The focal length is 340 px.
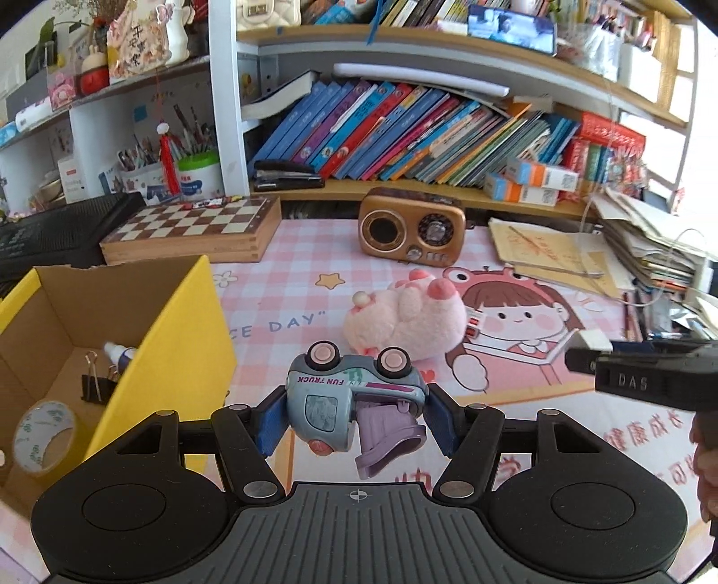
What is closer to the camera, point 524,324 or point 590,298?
point 524,324

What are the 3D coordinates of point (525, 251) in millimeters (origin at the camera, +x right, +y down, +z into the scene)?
(258, -91, 473)

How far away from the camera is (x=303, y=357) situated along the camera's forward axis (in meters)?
0.134

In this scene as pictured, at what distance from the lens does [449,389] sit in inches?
11.30

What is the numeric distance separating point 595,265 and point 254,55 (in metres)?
0.725

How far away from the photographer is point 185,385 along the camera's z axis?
200 millimetres

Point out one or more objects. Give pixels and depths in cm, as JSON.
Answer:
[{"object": "toy truck", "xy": [352, 395], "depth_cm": 12.2}]

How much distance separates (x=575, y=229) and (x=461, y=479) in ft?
2.229

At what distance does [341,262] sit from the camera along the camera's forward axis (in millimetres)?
447

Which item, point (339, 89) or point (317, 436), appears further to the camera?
point (339, 89)

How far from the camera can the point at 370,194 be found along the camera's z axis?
16.24 inches

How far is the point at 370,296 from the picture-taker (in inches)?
11.65

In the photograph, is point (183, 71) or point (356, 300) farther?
point (183, 71)

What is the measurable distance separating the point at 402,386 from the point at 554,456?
0.066m

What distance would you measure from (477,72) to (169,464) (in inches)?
29.63

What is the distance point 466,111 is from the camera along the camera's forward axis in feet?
1.664

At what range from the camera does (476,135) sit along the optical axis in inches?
21.43

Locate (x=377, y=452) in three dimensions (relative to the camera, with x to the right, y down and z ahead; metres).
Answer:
(0.006, 0.051, 0.112)
